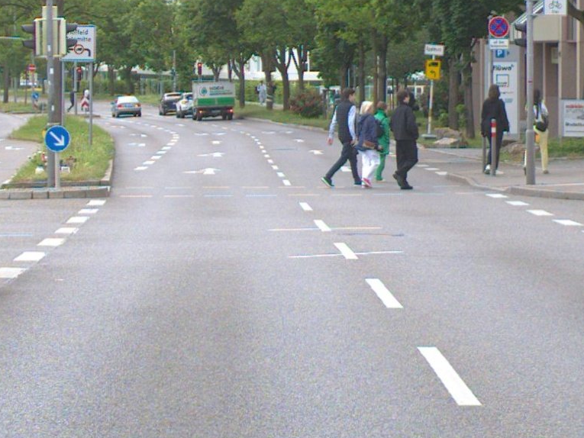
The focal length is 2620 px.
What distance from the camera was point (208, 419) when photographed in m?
12.6

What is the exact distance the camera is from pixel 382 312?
18.8m

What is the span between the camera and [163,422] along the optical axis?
12.5 metres

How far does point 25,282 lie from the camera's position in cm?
2138

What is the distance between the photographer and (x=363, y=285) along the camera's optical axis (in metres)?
21.6

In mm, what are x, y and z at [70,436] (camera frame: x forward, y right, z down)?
(11935, -1009, 986)

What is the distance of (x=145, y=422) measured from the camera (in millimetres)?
12449

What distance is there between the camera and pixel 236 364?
15.0 m

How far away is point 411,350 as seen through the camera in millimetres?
16013

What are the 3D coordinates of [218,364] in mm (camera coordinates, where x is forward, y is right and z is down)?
(14984, -418, 827)

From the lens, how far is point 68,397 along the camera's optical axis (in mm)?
13404
